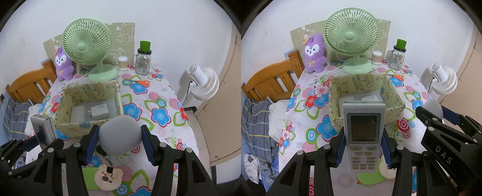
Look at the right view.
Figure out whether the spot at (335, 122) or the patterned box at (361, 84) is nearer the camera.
The spot at (335, 122) is closest.

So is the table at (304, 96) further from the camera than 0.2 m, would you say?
yep

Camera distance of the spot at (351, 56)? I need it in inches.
It's about 21.0 in away.

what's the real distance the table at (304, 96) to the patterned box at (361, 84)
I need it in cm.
I get 26.5 cm.

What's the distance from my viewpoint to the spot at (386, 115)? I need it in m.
Its depth is about 0.228 m.

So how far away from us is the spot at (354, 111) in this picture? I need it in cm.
Its depth is about 9.2 cm.

